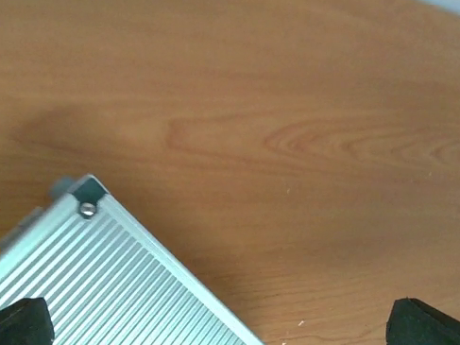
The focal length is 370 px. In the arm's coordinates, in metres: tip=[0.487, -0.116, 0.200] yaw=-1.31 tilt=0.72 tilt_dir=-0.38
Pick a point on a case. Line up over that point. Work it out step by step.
Case: pixel (107, 308)
Spot straight below the gripper: (117, 276)
Offset right in the image ~ -0.005 m
Offset up in the image ~ -0.016 m
Image right, in the arm's axes = (cos(yaw), sin(yaw)) = (cos(-1.31), sin(-1.31)) = (0.258, -0.966)
Image up, in the arm's axes = (-sin(yaw), cos(yaw)) = (0.966, 0.258)
Move = offset right * image right + offset up * image up = -0.005 * (0.258, -0.966) + (-0.016) * (0.966, 0.258) = (-0.017, 0.001) m
Target = tip + move = (0.487, -0.116) + (-0.017, 0.001) = (0.470, -0.115) m
Distance to move = sqrt((-0.017)**2 + 0.001**2) = 0.017 m
Lined up before the move (within 0.02 m)? 0.017 < 0.02, so yes
